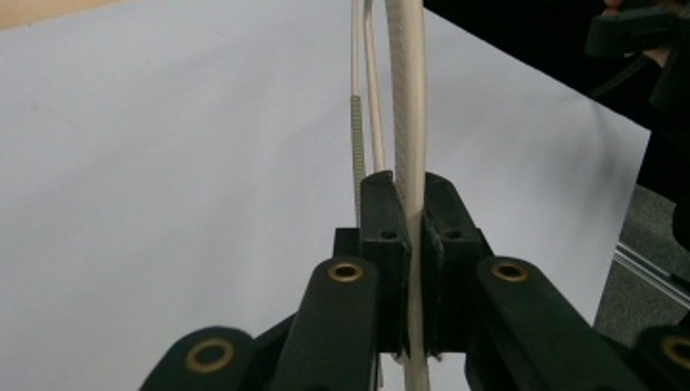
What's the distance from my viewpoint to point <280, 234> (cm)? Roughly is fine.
About 28 cm.
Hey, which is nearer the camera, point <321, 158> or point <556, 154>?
Point <321, 158>.
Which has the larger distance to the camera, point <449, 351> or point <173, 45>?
Point <173, 45>.
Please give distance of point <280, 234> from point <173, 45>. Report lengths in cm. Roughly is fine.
About 22 cm.
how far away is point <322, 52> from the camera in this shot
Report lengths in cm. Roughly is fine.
About 42 cm.
